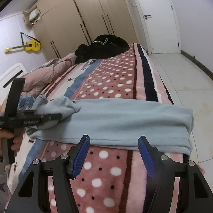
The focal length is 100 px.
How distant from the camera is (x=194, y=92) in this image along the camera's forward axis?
2.717 ft

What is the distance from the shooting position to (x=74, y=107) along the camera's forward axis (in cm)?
30.6

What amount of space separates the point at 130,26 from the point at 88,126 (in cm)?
186.8

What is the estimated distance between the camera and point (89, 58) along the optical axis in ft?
3.042

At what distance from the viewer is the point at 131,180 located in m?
0.130

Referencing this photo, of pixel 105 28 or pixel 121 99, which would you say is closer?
pixel 121 99

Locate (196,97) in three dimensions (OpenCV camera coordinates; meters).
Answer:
(0.959, -0.110, 0.769)

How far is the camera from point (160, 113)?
0.201 meters

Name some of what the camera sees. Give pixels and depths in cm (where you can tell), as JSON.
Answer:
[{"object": "darker blue garment", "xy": [25, 101]}, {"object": "pink duvet", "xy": [46, 75], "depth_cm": 84.9}, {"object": "polka-dot bedspread", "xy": [108, 85], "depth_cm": 38.3}, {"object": "tiled floor", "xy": [205, 101]}]

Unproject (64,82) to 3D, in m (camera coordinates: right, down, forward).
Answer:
(-0.293, -0.171, 0.655)

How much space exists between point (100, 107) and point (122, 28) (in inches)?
70.56

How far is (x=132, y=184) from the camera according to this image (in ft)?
0.405

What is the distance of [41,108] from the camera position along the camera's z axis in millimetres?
254

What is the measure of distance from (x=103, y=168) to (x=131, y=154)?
6.0 centimetres

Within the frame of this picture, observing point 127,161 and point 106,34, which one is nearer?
point 127,161

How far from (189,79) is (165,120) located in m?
1.366

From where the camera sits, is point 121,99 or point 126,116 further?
point 121,99

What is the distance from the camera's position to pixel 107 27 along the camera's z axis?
4.619 feet
